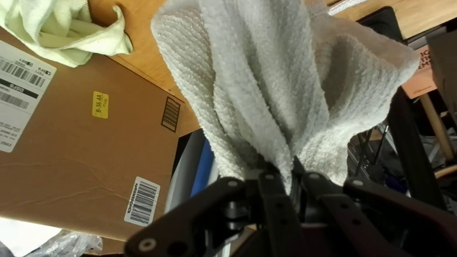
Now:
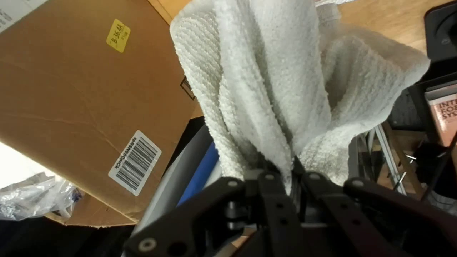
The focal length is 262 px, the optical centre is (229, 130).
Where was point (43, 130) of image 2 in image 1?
[68, 205]
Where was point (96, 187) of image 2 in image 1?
[118, 232]
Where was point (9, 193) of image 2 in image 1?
[51, 247]
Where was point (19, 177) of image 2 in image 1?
[55, 234]
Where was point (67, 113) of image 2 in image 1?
[80, 185]
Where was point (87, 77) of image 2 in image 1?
[87, 151]
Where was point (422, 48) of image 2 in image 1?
hidden
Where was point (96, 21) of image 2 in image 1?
[81, 101]
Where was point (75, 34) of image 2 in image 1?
[68, 120]
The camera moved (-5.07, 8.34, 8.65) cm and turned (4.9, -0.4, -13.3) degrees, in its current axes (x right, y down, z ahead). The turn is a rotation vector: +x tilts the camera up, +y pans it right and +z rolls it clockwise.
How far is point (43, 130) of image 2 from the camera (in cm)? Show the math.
Same point in image 1: (68, 205)
Lens distortion: small
Without the rotation = (68, 205) rotated by (-4.9, 0.4, 13.3) degrees = (51, 189)
Parallax in y = 189 − 130 = 59 px
Pixels from centre = 189 − 130 = 59 px
Depth = (focal length × move down − pixels from centre × move ahead) / parallax = (262 × 8.34 − 59 × 8.65) / 59 = (2185.08 − 510.35) / 59 = 1674.73 / 59 = 28.4 cm
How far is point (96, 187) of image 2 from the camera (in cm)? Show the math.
Same point in image 1: (118, 232)
Lens distortion: small
Without the rotation = (118, 232) rotated by (-4.9, 0.4, 13.3) degrees = (93, 229)
Parallax in y = 229 − 187 = 42 px
Pixels from centre = 229 − 130 = 99 px
Depth = (focal length × move down − pixels from centre × move ahead) / parallax = (262 × 8.34 − 99 × 8.65) / 42 = (2185.08 − 856.35) / 42 = 1328.73 / 42 = 31.6 cm
